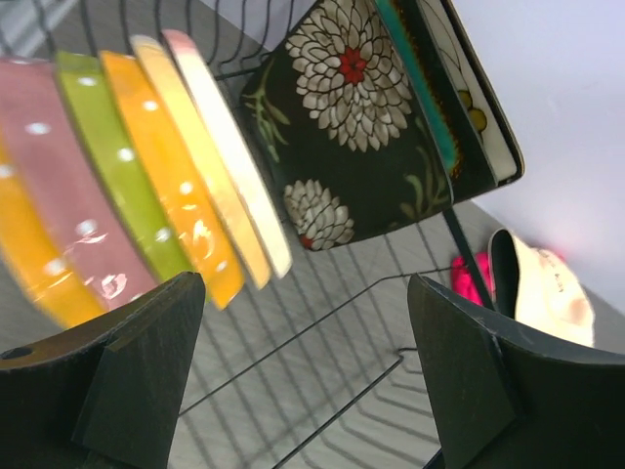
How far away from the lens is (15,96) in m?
0.175

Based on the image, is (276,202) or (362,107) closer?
(362,107)

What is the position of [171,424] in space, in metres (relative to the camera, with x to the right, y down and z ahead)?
(-0.044, 0.058, 0.117)

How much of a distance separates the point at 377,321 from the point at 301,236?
0.151 meters

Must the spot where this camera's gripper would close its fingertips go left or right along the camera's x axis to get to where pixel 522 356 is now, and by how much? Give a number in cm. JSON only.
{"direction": "right", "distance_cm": 4.3}

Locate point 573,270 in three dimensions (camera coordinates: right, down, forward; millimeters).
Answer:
(469, 60, 683)

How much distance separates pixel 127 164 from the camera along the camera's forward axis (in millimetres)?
190

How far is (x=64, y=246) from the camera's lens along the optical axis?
0.569 ft

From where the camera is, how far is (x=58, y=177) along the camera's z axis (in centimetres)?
17.2

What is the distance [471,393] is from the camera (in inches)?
3.67

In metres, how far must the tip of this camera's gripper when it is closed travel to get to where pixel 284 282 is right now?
0.278

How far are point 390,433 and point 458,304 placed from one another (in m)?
0.420

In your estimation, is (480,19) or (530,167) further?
(530,167)

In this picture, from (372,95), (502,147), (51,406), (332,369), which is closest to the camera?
(51,406)

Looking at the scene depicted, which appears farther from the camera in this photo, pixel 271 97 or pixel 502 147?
pixel 271 97

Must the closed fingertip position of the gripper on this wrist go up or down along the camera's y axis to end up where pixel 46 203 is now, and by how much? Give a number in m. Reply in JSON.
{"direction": "up", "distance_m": 0.033}

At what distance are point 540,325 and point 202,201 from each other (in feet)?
1.807

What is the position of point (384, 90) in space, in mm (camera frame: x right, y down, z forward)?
(57, -117, 306)

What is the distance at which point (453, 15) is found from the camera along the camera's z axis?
27.2 centimetres

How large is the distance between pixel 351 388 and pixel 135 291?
1.041ft

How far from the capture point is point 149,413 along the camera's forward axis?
10.1 cm

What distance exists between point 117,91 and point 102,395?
0.563ft

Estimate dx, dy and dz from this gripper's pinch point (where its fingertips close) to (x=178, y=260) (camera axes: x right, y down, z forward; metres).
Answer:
(-0.072, -0.005, 0.063)

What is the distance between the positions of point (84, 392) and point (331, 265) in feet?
1.282

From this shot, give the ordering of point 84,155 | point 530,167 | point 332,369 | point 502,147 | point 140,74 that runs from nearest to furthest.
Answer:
point 84,155 < point 140,74 < point 502,147 < point 332,369 < point 530,167

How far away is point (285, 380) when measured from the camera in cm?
40.6

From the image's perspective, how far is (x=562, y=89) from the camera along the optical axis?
384mm
